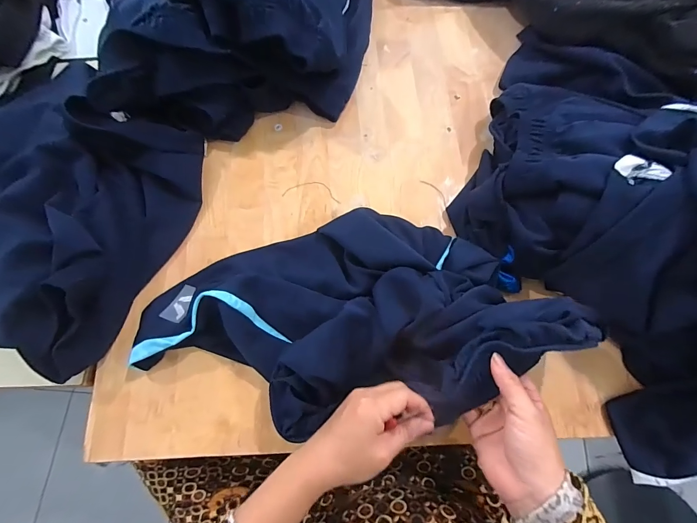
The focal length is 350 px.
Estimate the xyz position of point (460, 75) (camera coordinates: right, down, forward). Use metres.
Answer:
(0.178, -0.297, 0.555)

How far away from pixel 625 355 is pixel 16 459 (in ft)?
6.21

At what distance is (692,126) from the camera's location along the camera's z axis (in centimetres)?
35.4

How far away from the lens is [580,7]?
1.537 feet

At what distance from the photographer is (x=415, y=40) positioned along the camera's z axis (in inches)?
22.92

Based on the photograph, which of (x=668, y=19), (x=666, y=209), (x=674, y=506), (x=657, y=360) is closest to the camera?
(x=666, y=209)

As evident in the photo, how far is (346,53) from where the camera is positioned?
1.698 feet

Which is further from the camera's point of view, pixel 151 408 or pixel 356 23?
pixel 356 23

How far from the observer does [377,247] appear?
42.6 cm

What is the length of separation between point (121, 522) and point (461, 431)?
4.033 feet

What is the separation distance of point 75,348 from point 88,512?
1.05 metres

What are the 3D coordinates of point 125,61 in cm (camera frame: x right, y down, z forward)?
(-29.2, -26.1, 43.9)

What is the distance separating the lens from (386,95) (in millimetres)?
549

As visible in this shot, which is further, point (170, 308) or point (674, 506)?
point (674, 506)

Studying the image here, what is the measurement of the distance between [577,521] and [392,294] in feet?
0.77

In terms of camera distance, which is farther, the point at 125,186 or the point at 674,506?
the point at 674,506

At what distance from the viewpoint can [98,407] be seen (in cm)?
40.9

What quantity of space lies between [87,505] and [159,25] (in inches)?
52.62

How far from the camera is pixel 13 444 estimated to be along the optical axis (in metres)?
1.25

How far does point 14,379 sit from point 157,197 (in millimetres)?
346

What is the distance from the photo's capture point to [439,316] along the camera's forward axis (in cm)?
37.4

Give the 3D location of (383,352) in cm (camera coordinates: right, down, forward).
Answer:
(3.8, 10.1, 39.2)

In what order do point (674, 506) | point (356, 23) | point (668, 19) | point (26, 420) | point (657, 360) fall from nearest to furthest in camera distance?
point (657, 360) < point (668, 19) < point (356, 23) < point (674, 506) < point (26, 420)
